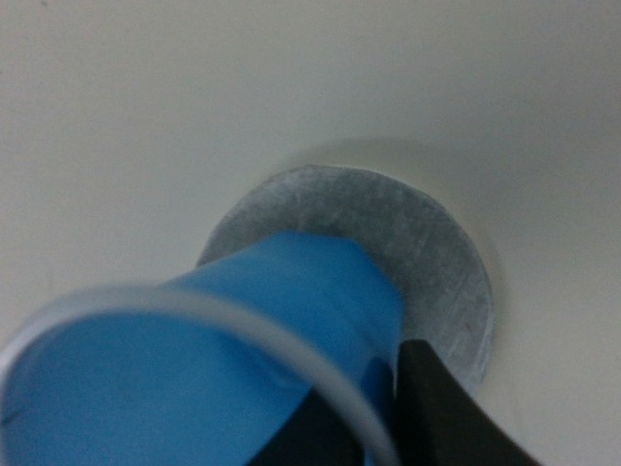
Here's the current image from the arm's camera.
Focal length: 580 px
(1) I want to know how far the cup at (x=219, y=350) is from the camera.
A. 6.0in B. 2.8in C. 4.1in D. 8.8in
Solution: A. 6.0in
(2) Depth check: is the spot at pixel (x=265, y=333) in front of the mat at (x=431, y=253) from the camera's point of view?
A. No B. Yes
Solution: B. Yes
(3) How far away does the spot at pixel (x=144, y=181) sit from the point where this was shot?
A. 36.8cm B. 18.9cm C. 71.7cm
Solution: B. 18.9cm
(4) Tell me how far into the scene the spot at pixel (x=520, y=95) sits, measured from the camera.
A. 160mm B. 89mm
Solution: A. 160mm
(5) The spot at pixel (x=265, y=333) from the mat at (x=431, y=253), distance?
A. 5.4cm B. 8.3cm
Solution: A. 5.4cm
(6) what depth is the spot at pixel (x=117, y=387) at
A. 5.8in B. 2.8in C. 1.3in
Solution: A. 5.8in
